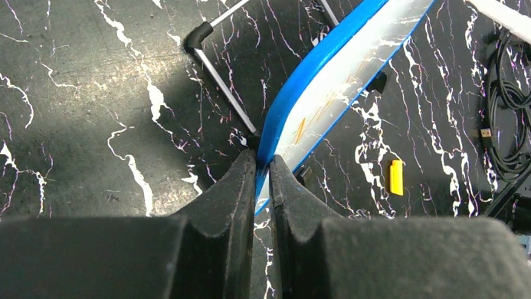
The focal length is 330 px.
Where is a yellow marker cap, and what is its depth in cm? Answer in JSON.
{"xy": [398, 165], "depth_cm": 40.0}
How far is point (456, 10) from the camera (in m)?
0.486
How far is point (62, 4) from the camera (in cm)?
22.7
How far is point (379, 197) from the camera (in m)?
0.391
